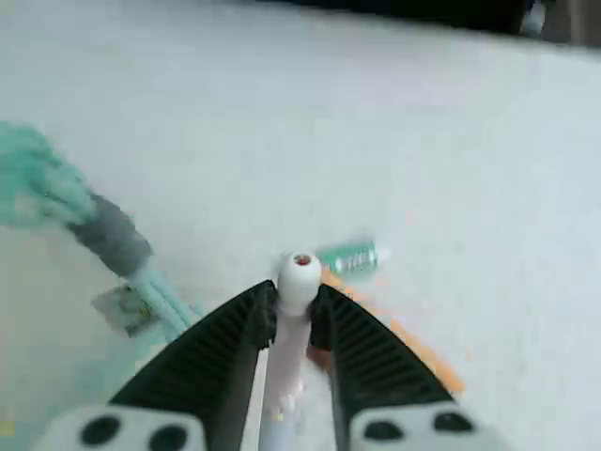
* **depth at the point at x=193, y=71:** 0.40 m.
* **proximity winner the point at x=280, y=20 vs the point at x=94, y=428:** The point at x=94, y=428.
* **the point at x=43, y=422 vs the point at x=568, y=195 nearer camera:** The point at x=43, y=422.
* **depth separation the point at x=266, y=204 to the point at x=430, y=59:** 0.05 m.
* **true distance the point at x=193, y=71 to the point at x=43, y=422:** 0.30 m.
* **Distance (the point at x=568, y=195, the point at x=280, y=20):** 0.31 m.
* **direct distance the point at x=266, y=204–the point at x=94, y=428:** 0.28 m.
